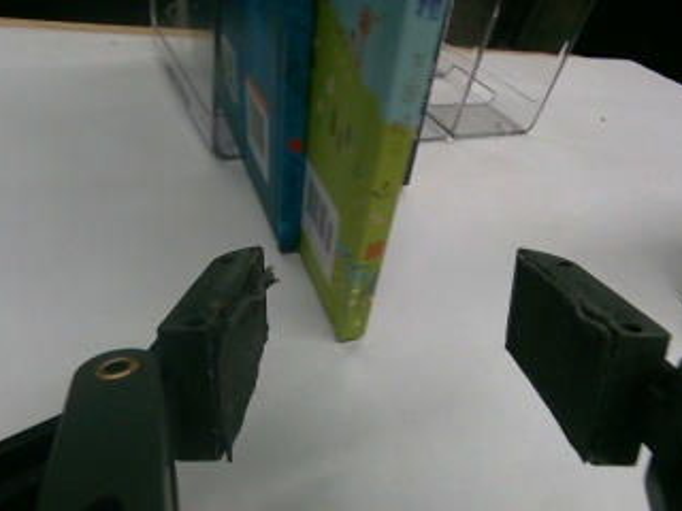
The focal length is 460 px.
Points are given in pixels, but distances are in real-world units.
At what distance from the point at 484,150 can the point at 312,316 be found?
0.195m

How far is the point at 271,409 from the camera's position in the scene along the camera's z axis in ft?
0.450

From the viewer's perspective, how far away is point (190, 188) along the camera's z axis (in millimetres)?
212

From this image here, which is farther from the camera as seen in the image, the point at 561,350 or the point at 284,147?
the point at 284,147

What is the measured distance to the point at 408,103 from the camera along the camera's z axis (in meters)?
0.105

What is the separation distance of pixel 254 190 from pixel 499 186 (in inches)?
5.67

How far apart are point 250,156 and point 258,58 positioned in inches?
2.11

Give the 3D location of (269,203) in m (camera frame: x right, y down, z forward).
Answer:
(-0.030, -0.022, 0.194)

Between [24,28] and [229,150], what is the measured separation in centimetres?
20.5

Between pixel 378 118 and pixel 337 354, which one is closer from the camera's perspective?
pixel 378 118

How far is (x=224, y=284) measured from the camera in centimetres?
8.3

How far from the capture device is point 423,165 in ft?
0.891

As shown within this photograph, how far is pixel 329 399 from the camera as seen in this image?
14.4 centimetres

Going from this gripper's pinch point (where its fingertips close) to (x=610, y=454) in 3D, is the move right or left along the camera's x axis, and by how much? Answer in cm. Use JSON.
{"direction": "right", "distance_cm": 3.3}

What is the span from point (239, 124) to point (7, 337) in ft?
0.438

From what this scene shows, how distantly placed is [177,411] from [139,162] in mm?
178

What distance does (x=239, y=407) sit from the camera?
0.081 metres

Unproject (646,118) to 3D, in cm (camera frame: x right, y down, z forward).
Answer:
(28.9, -13.0, 43.2)

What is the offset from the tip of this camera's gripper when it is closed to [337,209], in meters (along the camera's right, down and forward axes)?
(-0.012, -0.021, 0.030)

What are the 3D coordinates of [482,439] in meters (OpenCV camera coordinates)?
(0.044, 0.058, 0.143)

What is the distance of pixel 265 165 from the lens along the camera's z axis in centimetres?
18.9

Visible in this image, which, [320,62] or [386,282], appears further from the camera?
[386,282]

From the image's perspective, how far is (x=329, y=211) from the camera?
0.151 meters

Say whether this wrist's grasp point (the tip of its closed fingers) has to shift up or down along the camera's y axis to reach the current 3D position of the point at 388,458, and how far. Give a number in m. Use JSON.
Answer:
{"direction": "down", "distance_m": 0.052}

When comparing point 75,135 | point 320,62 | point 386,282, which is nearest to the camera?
point 320,62

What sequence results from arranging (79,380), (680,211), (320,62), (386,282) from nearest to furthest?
(79,380) < (320,62) < (386,282) < (680,211)

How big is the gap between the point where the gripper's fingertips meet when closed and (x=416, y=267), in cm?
9.0
